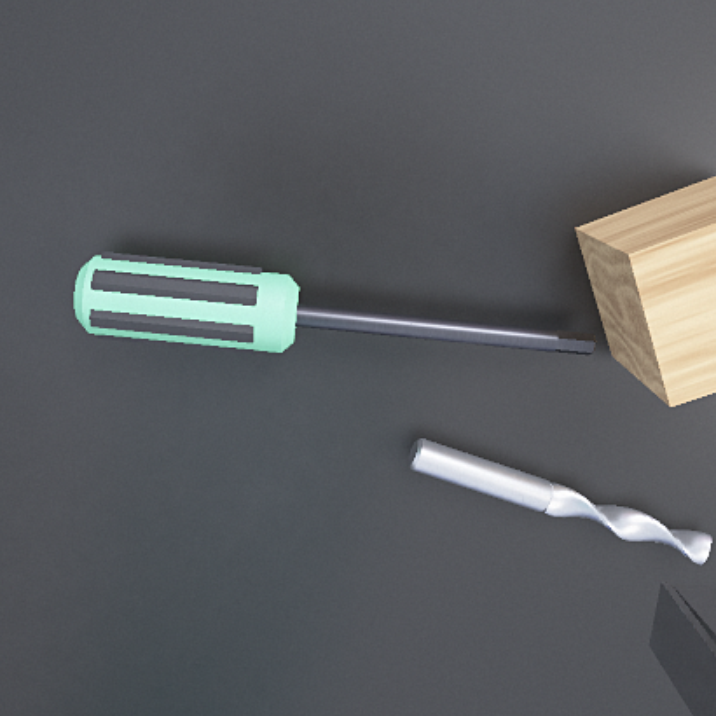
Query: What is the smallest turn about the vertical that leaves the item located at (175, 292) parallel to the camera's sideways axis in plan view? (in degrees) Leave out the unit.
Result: 7
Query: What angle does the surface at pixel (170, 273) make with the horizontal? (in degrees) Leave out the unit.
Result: 68
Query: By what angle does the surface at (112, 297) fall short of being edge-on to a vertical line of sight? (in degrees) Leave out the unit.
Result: 82
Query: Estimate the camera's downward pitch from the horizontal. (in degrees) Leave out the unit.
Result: 72
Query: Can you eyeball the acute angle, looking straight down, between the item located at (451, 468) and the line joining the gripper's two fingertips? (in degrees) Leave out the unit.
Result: 18
